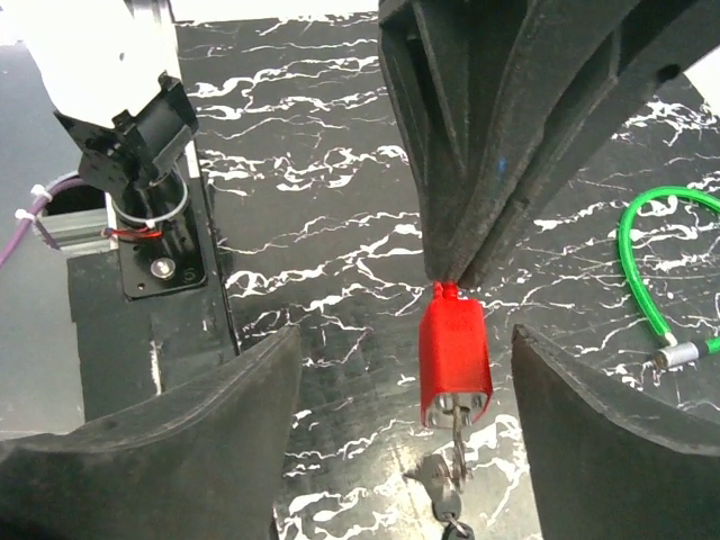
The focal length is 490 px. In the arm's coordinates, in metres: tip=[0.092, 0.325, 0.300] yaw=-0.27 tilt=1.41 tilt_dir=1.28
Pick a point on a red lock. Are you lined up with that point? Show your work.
Red lock: pixel (451, 343)
Going straight down, the gripper lands at: (340, 473)
Gap right in the image ≈ 0.018 m
Gap up in the image ≈ -0.006 m (measured in the arm's xy plane; from this camera angle, the point appears above the landing spot)
Image right, in the arm's axes = (cos(yaw), sin(yaw)) = (cos(-0.27), sin(-0.27)) = (0.964, -0.267)
Image up, in the arm's axes = (-sin(yaw), cos(yaw)) = (0.267, 0.964)
Move = gap right × image right + gap up × image up = 0.018 × (0.964, -0.267) + (-0.006) × (0.267, 0.964) = (0.016, -0.011) m
Goal = tip + move = (0.092, 0.325) + (0.016, -0.011) = (0.108, 0.314) m
Length of the move = √(0.016² + (-0.011)²) = 0.019 m
Lined up (within 0.02 m)? 0.019 < 0.02, so yes
